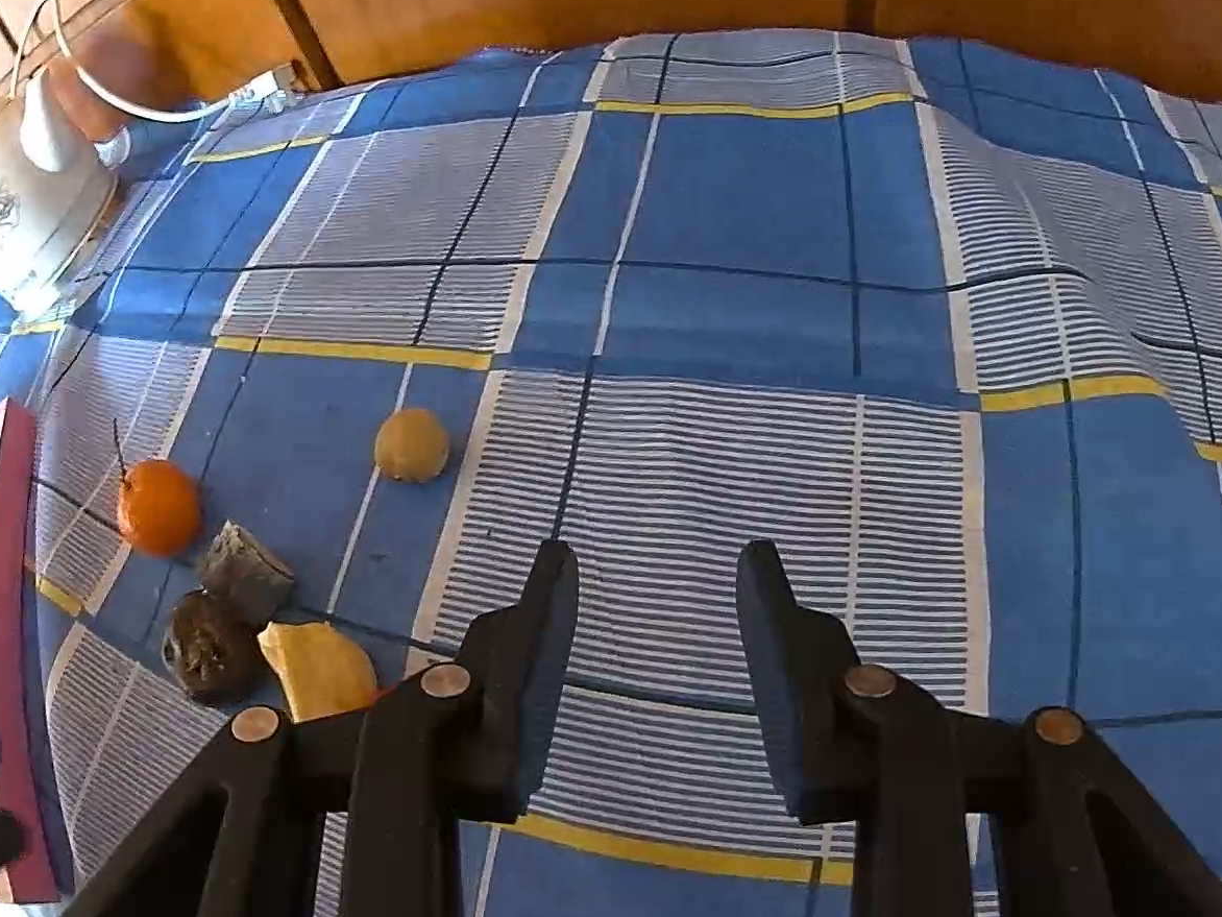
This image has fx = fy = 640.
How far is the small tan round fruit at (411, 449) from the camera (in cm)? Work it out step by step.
Physical size ≈ 2.5 cm
Endpoints: (408, 481), (416, 407)
Size in the image = √((416 - 408)² + (481 - 407)²) = 74 px
Distance = focal length × physical size / size in the image = 640 × 2.5 / 74 = 21.6 cm
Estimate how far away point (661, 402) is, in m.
0.221
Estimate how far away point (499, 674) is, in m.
0.080
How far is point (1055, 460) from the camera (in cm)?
18.1
